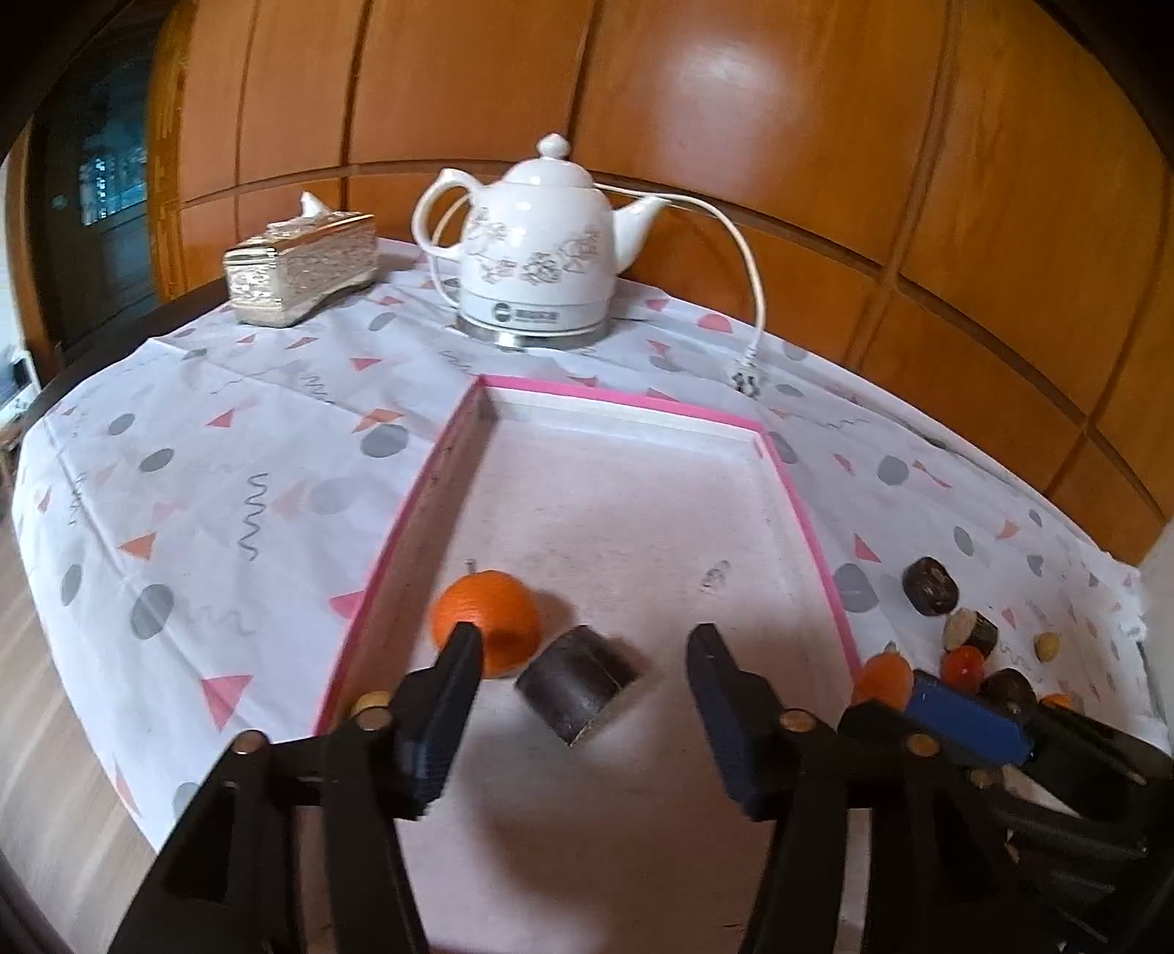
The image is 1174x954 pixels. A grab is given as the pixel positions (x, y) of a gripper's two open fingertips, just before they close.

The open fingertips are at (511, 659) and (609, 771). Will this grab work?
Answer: Yes

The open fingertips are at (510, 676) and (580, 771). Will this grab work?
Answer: Yes

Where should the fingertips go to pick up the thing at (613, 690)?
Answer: [[514, 644], [624, 773]]

